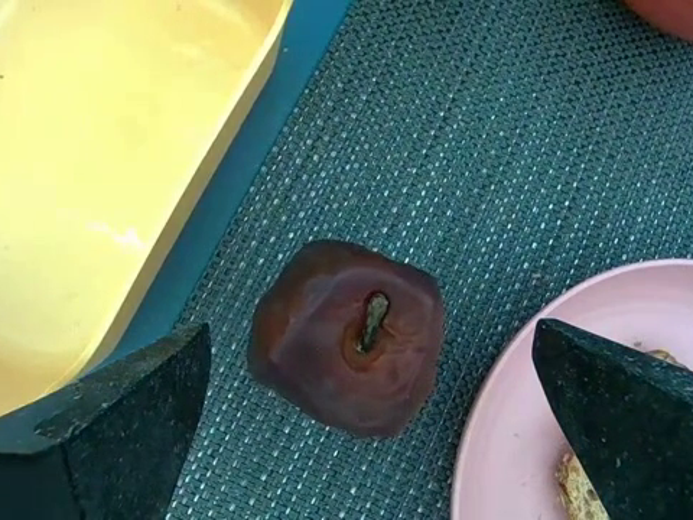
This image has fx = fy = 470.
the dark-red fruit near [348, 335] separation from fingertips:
2.4 centimetres
